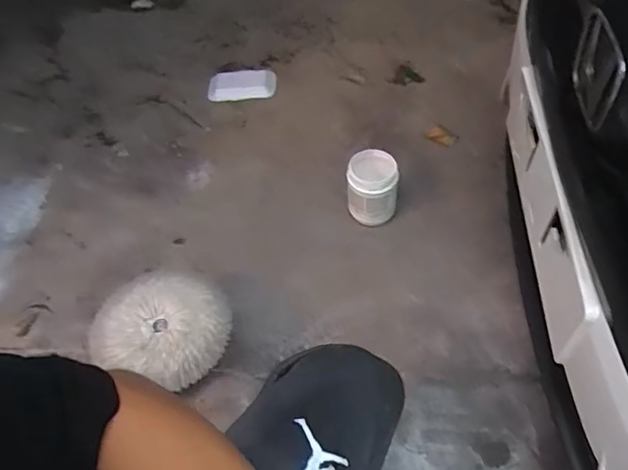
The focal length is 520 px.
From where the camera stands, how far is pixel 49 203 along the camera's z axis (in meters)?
1.095

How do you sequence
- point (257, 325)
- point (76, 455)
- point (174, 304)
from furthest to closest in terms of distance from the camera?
1. point (257, 325)
2. point (174, 304)
3. point (76, 455)

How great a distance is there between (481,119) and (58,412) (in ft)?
3.693

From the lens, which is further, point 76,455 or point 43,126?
point 43,126

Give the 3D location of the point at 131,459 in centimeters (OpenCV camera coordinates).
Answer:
(-10.7, 13.2, 30.4)

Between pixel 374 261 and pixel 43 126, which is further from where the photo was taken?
pixel 43 126

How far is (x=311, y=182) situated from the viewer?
112.2cm

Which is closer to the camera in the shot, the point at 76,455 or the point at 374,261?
the point at 76,455

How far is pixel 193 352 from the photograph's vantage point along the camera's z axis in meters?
0.777

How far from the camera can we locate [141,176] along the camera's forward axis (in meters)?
1.171

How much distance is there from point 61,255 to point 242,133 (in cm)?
49.3

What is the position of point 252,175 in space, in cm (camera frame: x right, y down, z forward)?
(-13.1, -12.7, 109.8)

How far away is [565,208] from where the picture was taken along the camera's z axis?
564 mm

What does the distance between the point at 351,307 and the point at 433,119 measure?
52.1cm

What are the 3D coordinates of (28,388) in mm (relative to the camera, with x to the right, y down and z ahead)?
(-175, 94, 317)

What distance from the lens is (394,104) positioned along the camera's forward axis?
1.131 meters

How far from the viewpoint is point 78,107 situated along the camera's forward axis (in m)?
1.188

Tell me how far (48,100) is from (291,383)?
0.995 metres

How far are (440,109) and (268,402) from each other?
33.07 inches

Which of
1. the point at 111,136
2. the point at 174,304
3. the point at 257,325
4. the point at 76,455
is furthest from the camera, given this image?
the point at 111,136

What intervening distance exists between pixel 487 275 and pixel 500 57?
1.994 ft

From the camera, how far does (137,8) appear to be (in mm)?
1432

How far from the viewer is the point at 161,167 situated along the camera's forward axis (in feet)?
3.784
